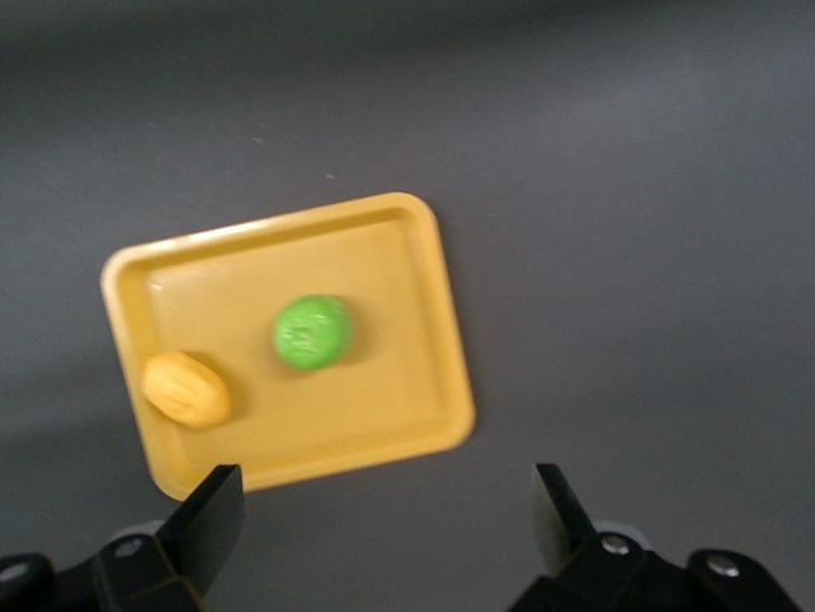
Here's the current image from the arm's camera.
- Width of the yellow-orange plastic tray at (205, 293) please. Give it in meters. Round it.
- 0.33 m
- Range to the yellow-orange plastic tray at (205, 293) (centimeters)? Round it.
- 51 cm
